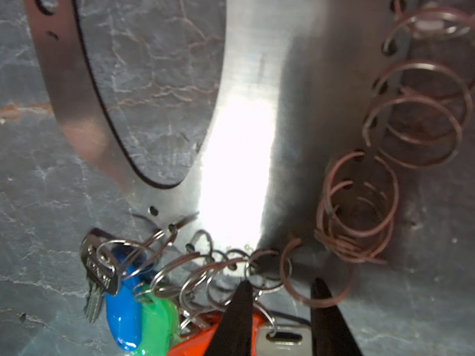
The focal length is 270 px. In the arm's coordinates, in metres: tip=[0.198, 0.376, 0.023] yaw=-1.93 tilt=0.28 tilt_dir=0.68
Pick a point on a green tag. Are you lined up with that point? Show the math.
Green tag: pixel (159, 313)
Where the gripper would land: (280, 276)
Offset right in the picture ≈ -0.050 m
Offset up in the picture ≈ -0.023 m
Picture right, in the arm's axes = (cos(yaw), sin(yaw)) = (cos(-1.93), sin(-1.93)) = (-0.352, -0.936)
Picture up, in the arm's axes = (-sin(yaw), cos(yaw)) = (0.936, -0.352)
Move = offset right × picture right + offset up × picture up = -0.050 × (-0.352, -0.936) + (-0.023) × (0.936, -0.352) = (-0.004, 0.055) m
Goal = tip + move = (0.198, 0.376) + (-0.004, 0.055) = (0.194, 0.431) m
Length of the move = √((-0.004)² + 0.055²) = 0.055 m
Lined up (within 0.02 m)? 0.055 ≥ 0.02, so no
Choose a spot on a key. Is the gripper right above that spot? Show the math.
Key: pixel (286, 348)
Where the gripper would land: (280, 276)
Offset right in the picture ≈ 0.003 m
Offset up in the picture ≈ -0.034 m
Picture right, in the arm's axes = (cos(yaw), sin(yaw)) = (cos(-1.93), sin(-1.93)) = (-0.352, -0.936)
Picture up, in the arm's axes = (-sin(yaw), cos(yaw)) = (0.936, -0.352)
Move = offset right × picture right + offset up × picture up = 0.003 × (-0.352, -0.936) + (-0.034) × (0.936, -0.352) = (-0.033, 0.009) m
Goal = tip + move = (0.198, 0.376) + (-0.033, 0.009) = (0.165, 0.385) m
Length of the move = √((-0.033)² + 0.009²) = 0.034 m
Lined up (within 0.02 m)? 0.034 ≥ 0.02, so no
